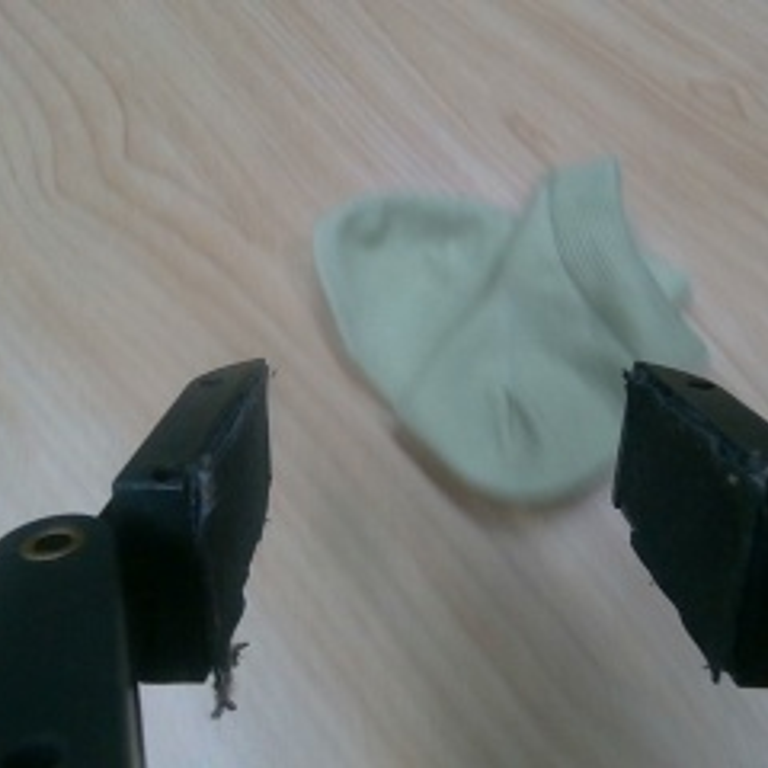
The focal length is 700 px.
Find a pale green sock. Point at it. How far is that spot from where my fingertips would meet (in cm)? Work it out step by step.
Where the fingertips would meet: at (431, 424), depth ≈ 11.2 cm
Pale green sock: at (504, 312), depth ≈ 18.6 cm
Forward = object depth − fingertip depth = 18.6 − 11.2 = 7.4 cm
Right of the fingertips ≈ 2.5 cm
Down from the fingertips ≈ -2.6 cm
Total distance = √(forward² + right² + down²) = √(7.4² + 2.5² + (-2.6)²) = 8.2 cm
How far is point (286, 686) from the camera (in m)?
0.166
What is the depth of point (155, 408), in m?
0.197
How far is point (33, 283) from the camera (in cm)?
21.6
